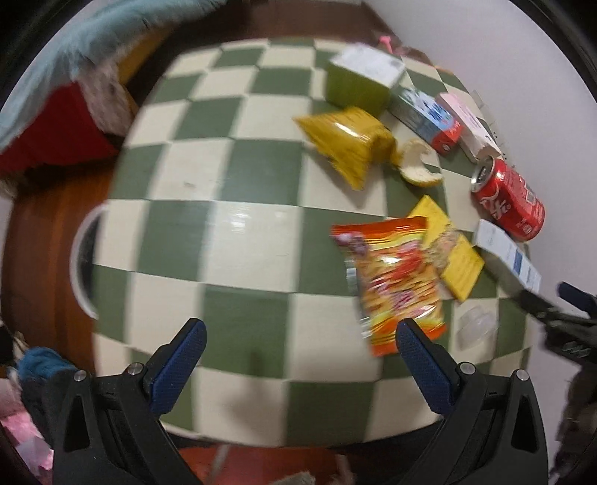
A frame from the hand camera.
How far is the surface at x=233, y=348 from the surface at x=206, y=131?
24.1 centimetres
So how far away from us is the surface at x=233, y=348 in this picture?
18.8 centimetres
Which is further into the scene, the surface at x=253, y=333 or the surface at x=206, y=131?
the surface at x=206, y=131
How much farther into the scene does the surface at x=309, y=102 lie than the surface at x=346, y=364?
5.5 centimetres
